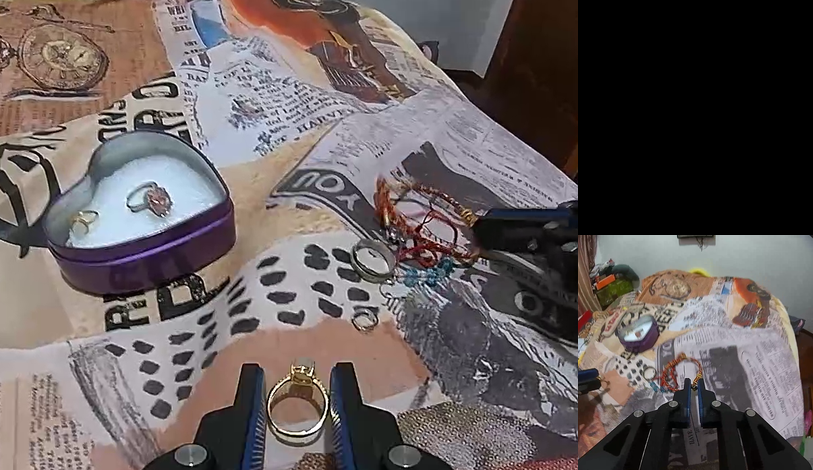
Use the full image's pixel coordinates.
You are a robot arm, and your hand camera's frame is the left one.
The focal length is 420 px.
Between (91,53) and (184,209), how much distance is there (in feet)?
1.384

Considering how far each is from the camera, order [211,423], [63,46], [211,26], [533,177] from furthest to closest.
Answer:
[211,26], [63,46], [533,177], [211,423]

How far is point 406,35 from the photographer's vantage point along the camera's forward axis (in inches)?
26.36

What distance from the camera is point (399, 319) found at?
168 millimetres

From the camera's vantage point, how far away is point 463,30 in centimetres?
185.7

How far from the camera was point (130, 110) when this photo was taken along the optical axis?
308 mm

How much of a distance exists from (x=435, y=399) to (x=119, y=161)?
0.216m

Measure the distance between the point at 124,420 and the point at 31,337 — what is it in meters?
0.071

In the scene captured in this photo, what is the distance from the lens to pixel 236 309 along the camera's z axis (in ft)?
0.553

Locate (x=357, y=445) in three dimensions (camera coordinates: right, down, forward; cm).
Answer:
(1.5, 4.5, 8.0)

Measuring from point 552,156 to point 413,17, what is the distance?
0.945 meters

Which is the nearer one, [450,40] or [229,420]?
[229,420]

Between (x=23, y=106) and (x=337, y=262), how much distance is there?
41.9 cm

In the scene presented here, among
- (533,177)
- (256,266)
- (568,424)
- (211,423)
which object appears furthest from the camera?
(533,177)

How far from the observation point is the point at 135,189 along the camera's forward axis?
0.736 ft

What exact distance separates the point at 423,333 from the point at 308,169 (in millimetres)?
124

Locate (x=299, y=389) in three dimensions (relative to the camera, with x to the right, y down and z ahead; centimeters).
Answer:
(0.3, 5.1, 13.0)

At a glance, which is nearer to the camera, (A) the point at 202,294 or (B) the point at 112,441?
(B) the point at 112,441

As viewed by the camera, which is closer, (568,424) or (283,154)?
(568,424)

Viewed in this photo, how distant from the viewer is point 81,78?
458 mm

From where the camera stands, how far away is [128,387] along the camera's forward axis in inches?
6.47

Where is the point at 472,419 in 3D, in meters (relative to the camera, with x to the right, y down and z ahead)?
(0.066, 0.065, 0.128)

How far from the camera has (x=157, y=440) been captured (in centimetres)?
14.6
